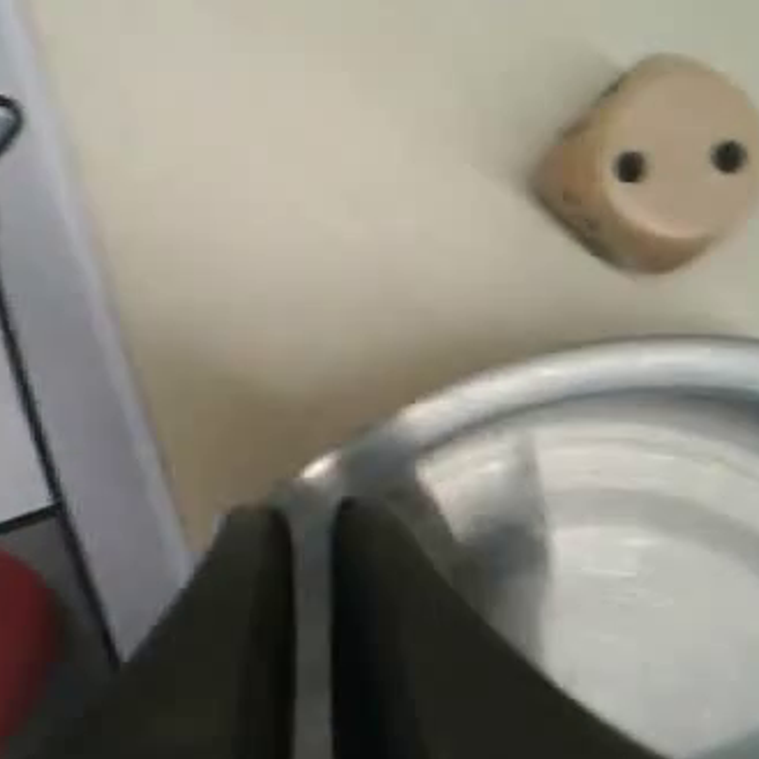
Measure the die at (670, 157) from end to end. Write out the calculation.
Actual span ≈ 3.7 cm
Edge pixels: (584, 244), (739, 89)
Span in pixels = √((739 − 584)² + (244 − 89)²) = 219 px
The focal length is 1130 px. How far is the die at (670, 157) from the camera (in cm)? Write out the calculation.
Depth = focal length × actual span / span in pixels = 1130 × 3.7 / 219 = 19.1 cm
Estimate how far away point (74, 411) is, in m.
0.217
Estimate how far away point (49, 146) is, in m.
0.215
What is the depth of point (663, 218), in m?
0.187
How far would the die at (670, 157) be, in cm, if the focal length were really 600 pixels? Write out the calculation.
Depth = focal length × actual span / span in pixels = 600 × 3.7 / 219 = 10.1 cm
